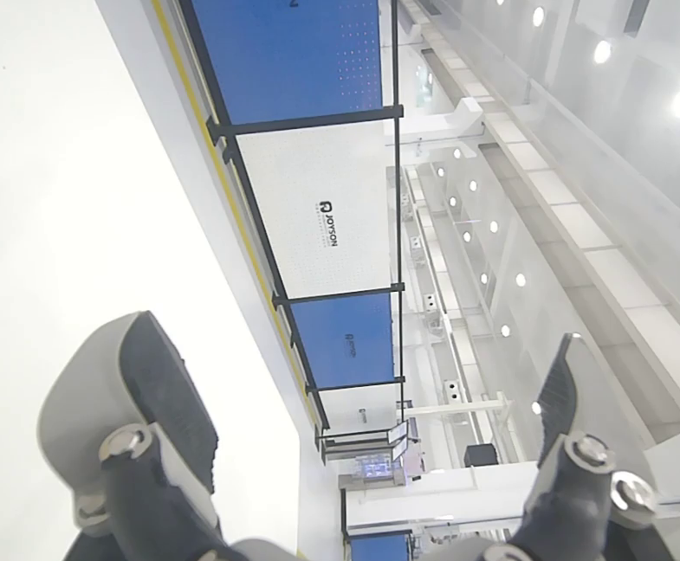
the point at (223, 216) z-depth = 7.5 feet
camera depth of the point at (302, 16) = 6.5 feet
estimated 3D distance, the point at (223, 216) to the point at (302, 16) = 3.5 feet
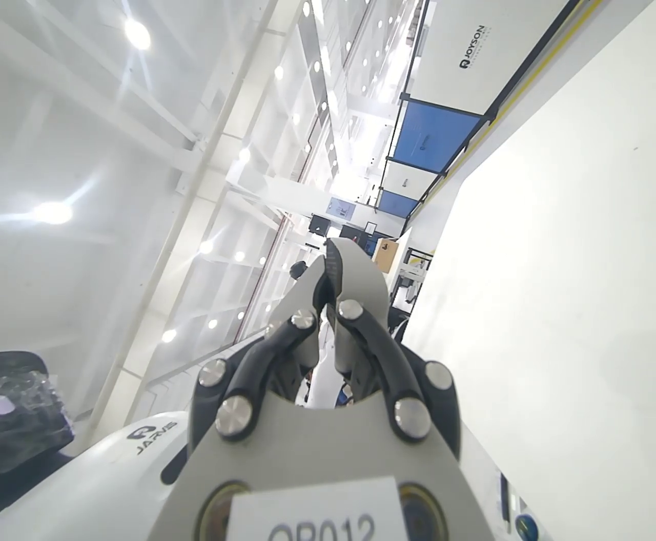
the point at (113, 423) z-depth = 11.6 feet
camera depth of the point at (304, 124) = 18.9 feet
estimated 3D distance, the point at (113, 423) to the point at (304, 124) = 22.7 feet
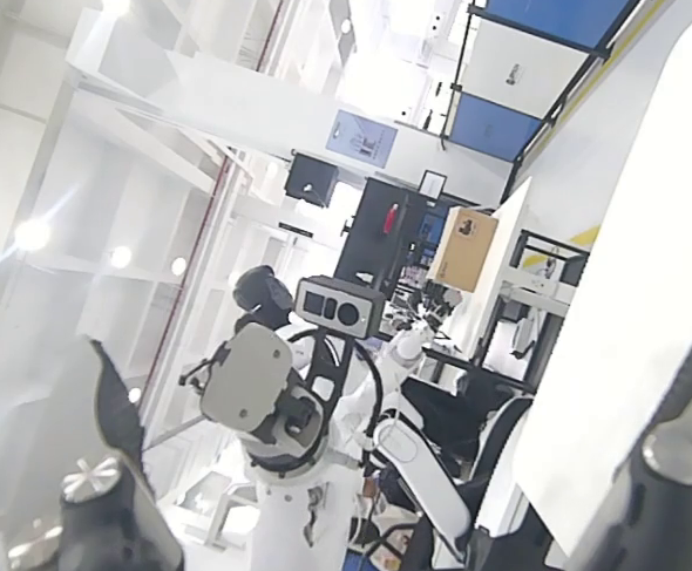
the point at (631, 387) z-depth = 1.4 feet
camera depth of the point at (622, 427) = 1.4 feet
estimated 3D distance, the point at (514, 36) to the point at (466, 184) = 5.5 feet
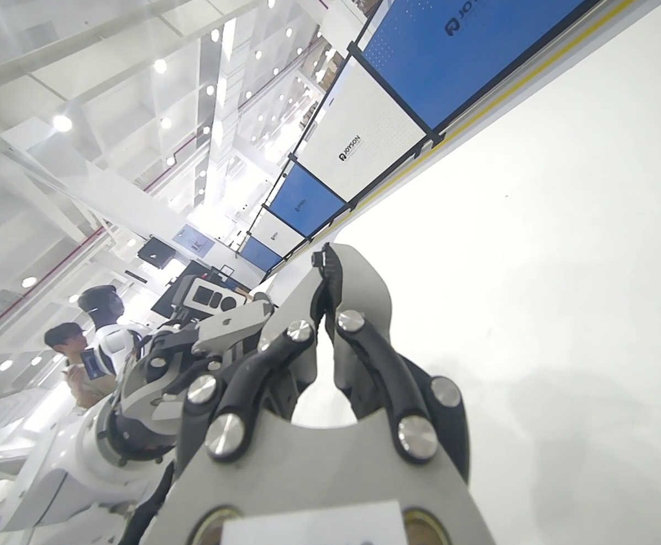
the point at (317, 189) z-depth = 11.4 feet
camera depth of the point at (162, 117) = 18.5 feet
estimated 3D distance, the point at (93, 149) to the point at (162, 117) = 5.3 feet
